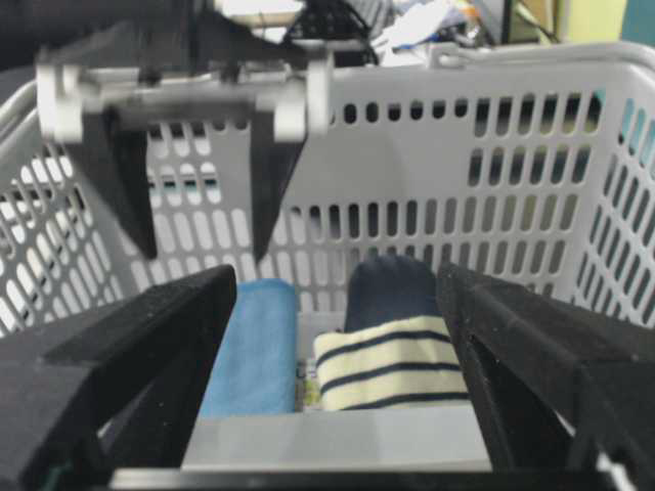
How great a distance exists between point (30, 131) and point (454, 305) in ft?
1.240

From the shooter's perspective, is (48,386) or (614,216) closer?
(48,386)

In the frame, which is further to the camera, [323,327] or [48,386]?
[323,327]

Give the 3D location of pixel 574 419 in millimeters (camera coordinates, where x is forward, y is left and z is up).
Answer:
(97, -37, -24)

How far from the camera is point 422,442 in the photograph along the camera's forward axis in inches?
8.43

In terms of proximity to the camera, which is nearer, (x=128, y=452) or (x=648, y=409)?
(x=648, y=409)

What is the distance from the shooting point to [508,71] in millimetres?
445

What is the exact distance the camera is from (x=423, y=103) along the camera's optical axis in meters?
0.462

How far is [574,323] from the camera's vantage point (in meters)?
0.103

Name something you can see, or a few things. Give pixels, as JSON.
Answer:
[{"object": "cloth", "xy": [253, 348]}]

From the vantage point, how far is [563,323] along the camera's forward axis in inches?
4.09

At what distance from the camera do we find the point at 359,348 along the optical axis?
14.83 inches

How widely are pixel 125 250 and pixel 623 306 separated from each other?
375mm

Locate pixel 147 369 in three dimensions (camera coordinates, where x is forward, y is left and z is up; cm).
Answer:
(11.0, 2.9, -1.9)

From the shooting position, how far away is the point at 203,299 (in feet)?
0.465

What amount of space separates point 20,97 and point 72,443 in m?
0.427

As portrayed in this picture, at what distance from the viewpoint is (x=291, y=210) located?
52.1 centimetres
